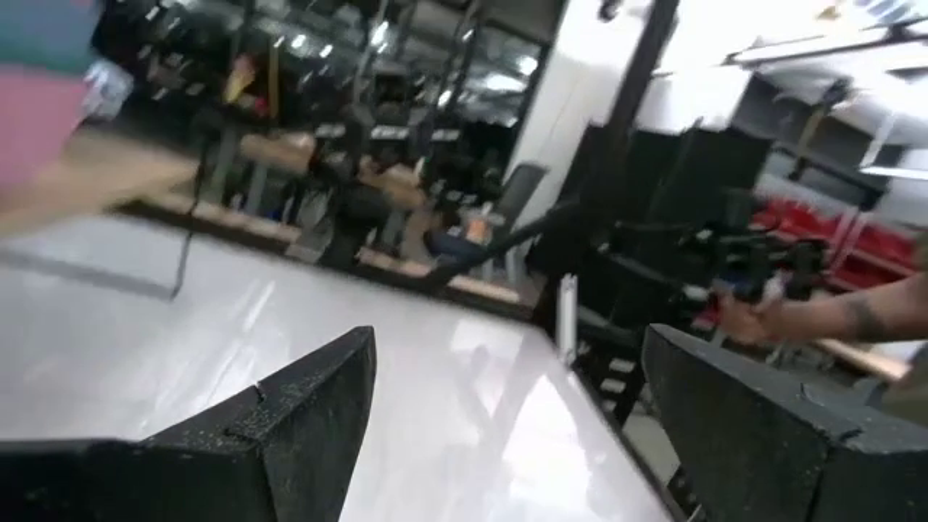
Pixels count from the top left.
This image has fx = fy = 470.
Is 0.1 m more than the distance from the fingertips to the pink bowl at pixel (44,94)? No.
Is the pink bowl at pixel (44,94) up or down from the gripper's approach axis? Up.
